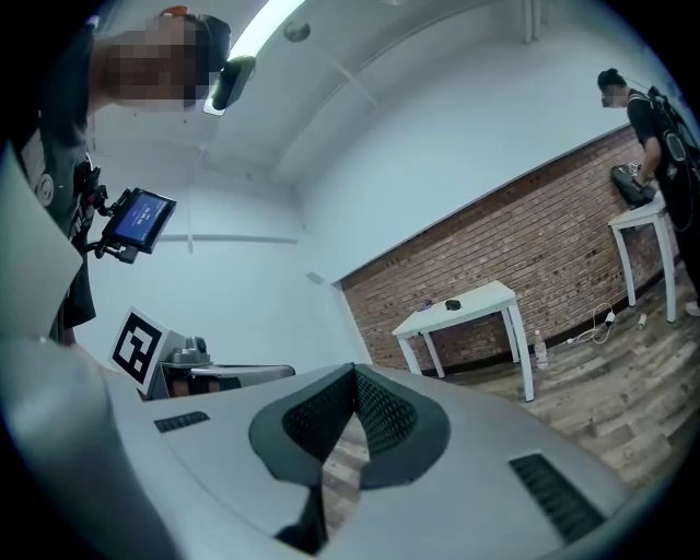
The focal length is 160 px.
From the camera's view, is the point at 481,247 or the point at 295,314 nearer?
the point at 481,247

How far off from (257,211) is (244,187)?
431 mm

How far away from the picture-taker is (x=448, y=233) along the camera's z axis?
1361 millimetres

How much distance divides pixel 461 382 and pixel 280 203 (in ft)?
10.006

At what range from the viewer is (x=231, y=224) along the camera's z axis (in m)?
1.521

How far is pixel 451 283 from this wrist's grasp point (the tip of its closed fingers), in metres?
1.583

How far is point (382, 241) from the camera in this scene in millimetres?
1627

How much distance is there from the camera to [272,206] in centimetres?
203.1

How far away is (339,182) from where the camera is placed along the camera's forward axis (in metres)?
1.863

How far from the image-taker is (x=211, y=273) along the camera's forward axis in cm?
125.0

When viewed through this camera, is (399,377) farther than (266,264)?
No

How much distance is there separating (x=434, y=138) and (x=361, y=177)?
86.2 centimetres

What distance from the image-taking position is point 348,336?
6.638 ft

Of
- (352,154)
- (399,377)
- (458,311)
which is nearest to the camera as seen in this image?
(399,377)

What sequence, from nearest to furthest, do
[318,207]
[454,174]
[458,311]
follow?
1. [458,311]
2. [454,174]
3. [318,207]

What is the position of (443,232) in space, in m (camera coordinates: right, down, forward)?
(0.836, -0.475, 1.390)

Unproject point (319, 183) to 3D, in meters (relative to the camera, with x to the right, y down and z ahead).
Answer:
(-0.468, -1.393, 2.063)

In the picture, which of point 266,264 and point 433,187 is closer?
point 433,187

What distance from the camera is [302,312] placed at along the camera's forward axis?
1838mm

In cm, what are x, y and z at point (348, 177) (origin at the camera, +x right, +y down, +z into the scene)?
(-6.3, -126.6, 177.7)

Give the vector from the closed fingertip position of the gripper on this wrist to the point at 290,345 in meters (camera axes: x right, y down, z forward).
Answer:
(-0.644, 0.583, 1.473)

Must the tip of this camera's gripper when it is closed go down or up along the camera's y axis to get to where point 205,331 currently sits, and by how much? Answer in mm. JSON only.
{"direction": "down", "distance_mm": 345}

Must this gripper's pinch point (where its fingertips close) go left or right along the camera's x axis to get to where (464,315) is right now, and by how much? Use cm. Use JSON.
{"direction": "right", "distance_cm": 65.7}

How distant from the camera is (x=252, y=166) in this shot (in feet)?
6.201

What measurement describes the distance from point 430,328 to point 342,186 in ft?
5.939

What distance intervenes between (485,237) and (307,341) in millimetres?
2020

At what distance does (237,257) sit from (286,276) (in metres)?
0.571
